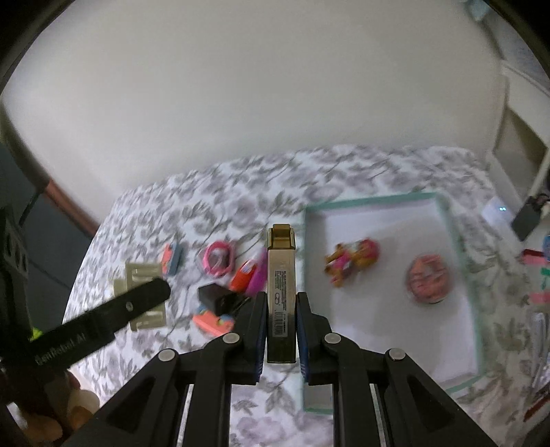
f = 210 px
Q1. Please report the distance between the lens and the surface at (171,78).
A1. Depth: 360 millimeters.

Q2. How far is the surface at (355,272) to the surface at (432,198)?
A2. approx 189 millimeters

Q3. The surface at (127,361) is how far from the camera?
A3. It's about 294 millimeters away.

Q4. What's the z-distance of the surface at (432,198) from the camera?
A4. It's roughly 282 millimeters from the lens.

Q5. From where this photo was taken, how far away is the surface at (355,272)?
A5. It's about 279 millimeters away.

Q6. In this photo, does the surface at (279,217) lie less than 860 millimeters from the point the shot was taken from? Write 1 for yes and 0 for no.
A6. 1

